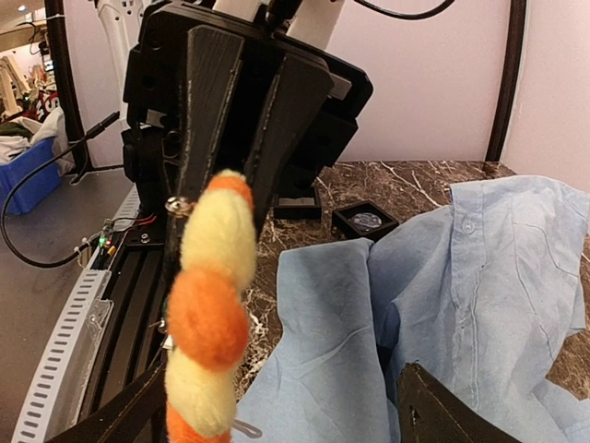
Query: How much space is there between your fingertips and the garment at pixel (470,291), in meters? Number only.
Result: 0.157
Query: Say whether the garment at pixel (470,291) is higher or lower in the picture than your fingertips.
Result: higher
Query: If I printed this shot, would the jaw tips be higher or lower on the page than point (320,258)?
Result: lower
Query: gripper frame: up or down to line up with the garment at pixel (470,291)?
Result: down
